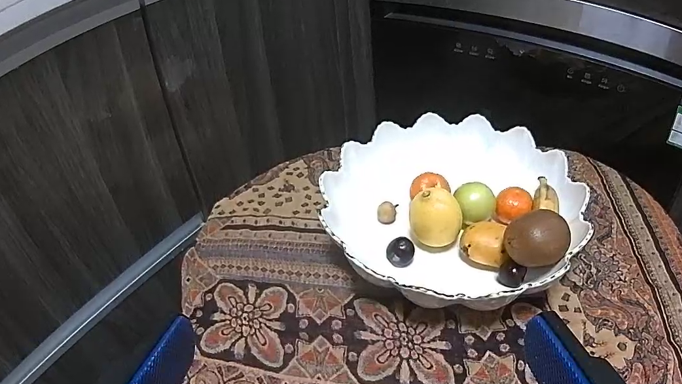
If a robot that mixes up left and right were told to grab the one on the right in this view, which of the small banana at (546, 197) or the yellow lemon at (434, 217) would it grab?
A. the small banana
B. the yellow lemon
B
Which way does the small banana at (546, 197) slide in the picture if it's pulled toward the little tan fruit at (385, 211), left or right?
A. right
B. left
B
